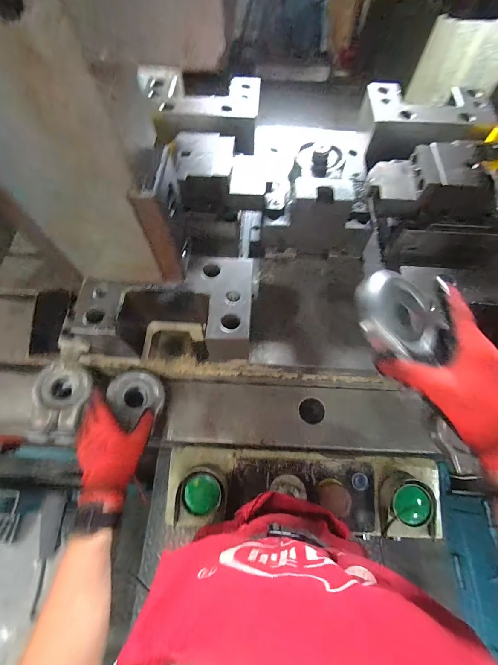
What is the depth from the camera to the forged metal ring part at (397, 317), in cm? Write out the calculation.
Edges: (356, 287), (448, 359)
Real size across the line of sight ≈ 12.9 cm
Size in pixels = √((448 − 356)² + (359 − 287)²) = 117 px
Focal length ≈ 300 px
Distance from the camera = focal length × real size ÷ size in pixels = 300 × 12.9 ÷ 117 = 33.1 cm
